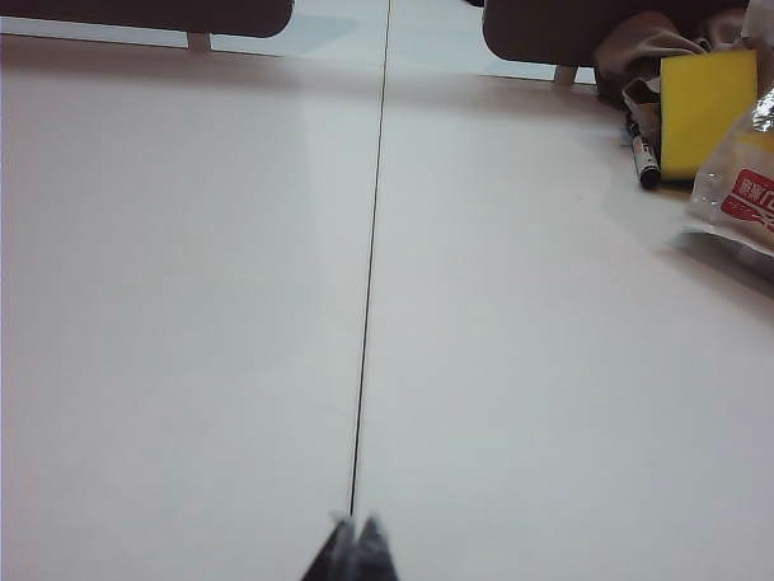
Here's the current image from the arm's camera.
Could you estimate how far the plastic packet at pixel (763, 191) is from the fingertips of the gripper? Give it in cm. No need to be exact. Don't use digits. Answer: Thirty-five centimetres
